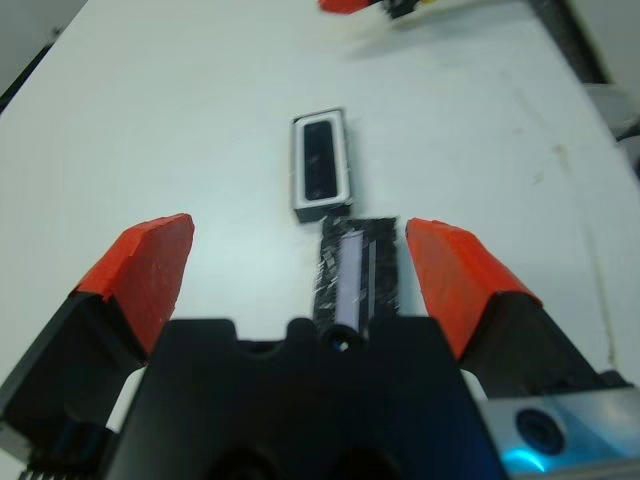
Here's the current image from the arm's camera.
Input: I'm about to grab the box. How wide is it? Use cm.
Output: Best guess: 4.6 centimeters.
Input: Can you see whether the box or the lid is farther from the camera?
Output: The box sits farther back.
